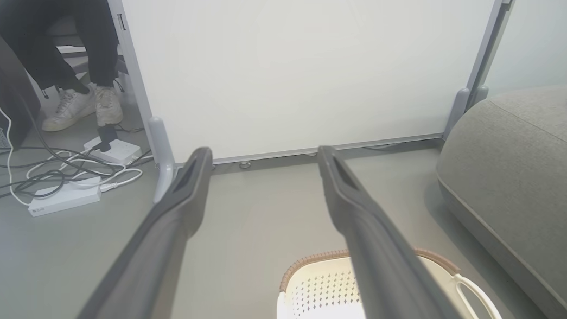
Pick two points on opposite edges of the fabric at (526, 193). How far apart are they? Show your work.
Physical size ≈ 39.9 cm
Opposite edges: (526, 90), (526, 293)
Size in pixels = 293 − 90 = 203 px
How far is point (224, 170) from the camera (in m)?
0.910
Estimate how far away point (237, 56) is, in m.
0.673
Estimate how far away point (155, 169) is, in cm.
93.1
